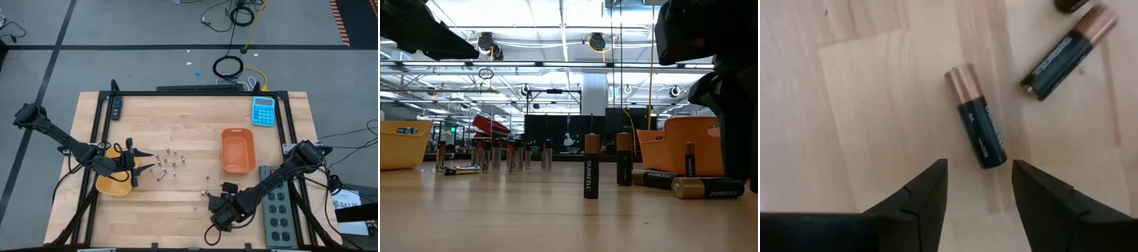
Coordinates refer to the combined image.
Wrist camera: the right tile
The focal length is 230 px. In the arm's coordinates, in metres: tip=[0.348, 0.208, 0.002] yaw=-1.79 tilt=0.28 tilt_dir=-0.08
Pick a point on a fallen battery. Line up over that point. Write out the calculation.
Fallen battery: at (976, 136)
Spot straight below the gripper: (982, 165)
Gap right in the picture ≈ -0.003 m
Gap up in the picture ≈ 0.014 m
Picture right, in the arm's axes = (cos(yaw), sin(yaw)) = (cos(-1.79), sin(-1.79)) = (-0.217, -0.976)
Picture up, in the arm's axes = (-sin(yaw), cos(yaw)) = (0.976, -0.217)
Move = gap right × picture right + gap up × picture up = -0.003 × (-0.217, -0.976) + 0.014 × (0.976, -0.217) = (0.014, 0.000) m
Goal = tip + move = (0.348, 0.208) + (0.014, 0.000) = (0.362, 0.208) m
Distance to move = √(0.014² + 0.000²) = 0.014 m
Already lined up (within 0.02 m)? 0.014 < 0.02, so yes
